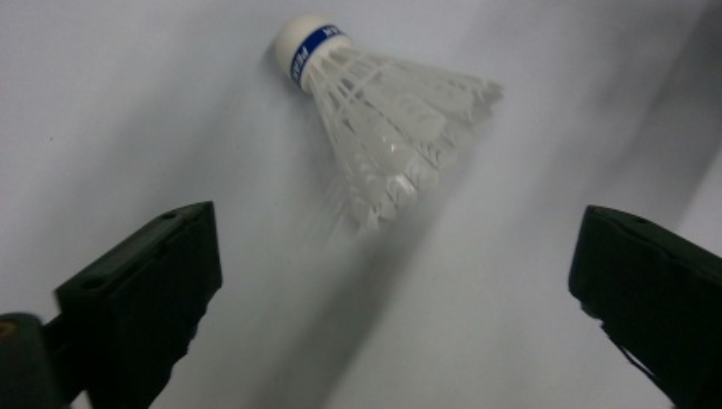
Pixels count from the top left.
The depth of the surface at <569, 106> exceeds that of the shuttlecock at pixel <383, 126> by 5.0 centimetres.
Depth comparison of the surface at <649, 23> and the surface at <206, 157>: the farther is the surface at <649, 23>.
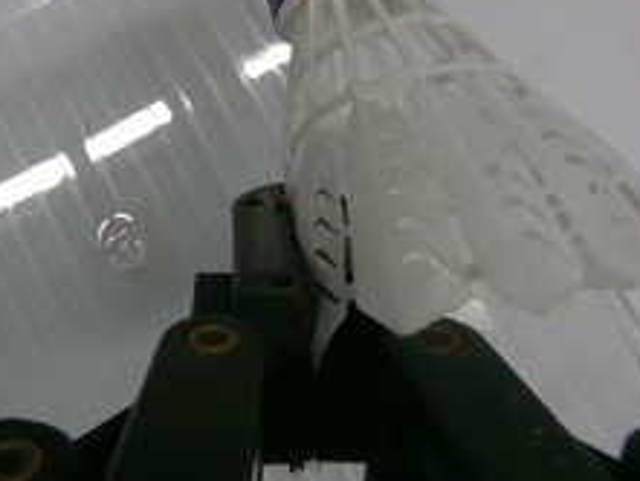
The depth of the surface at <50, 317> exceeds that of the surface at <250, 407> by 10.8 centimetres.
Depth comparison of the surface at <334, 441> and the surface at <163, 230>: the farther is the surface at <163, 230>.
